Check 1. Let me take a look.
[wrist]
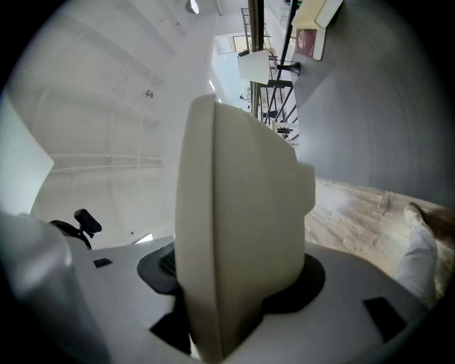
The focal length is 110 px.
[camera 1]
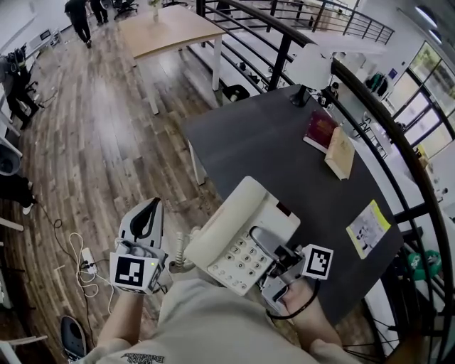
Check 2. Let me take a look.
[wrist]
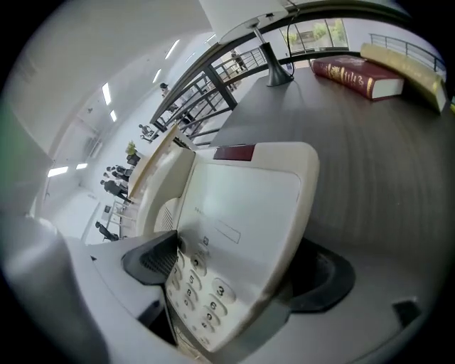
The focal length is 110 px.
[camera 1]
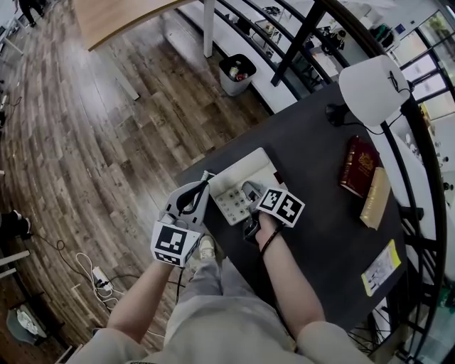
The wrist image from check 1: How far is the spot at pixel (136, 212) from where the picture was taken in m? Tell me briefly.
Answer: 1.96 m or so.
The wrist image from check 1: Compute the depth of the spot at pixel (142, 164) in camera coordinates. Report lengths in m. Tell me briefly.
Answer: The depth is 2.11 m.
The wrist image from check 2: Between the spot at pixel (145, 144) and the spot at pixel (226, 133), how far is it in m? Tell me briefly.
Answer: Best guess: 6.60 m.
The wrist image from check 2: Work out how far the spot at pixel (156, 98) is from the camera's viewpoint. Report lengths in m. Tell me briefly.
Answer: The spot at pixel (156, 98) sits about 4.40 m away.
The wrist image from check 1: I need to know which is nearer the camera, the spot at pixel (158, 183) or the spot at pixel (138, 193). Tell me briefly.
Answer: Closer: the spot at pixel (138, 193)
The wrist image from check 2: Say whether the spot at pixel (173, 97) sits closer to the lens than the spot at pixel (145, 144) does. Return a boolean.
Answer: True
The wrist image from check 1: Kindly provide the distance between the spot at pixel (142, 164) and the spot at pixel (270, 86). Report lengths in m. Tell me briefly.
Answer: It comes to 3.72 m.
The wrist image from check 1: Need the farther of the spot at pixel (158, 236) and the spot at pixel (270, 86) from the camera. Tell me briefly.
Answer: The spot at pixel (158, 236) is farther.
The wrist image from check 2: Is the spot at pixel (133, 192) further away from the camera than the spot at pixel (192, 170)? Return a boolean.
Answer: True
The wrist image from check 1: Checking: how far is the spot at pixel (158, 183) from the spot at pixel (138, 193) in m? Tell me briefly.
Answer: About 0.68 m apart.
